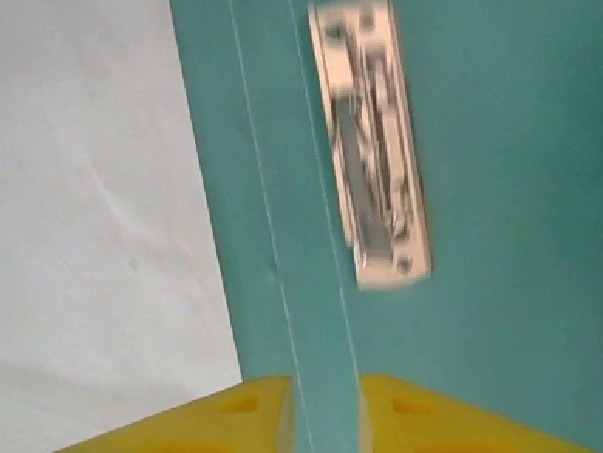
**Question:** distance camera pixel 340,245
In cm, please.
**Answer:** 21.6

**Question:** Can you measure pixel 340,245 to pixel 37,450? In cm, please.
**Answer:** 12.2

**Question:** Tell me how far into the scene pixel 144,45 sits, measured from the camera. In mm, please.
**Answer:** 196

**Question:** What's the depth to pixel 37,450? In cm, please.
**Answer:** 20.8

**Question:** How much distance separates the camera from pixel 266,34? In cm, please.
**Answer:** 20.2

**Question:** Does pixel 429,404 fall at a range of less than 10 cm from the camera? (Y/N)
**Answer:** Y

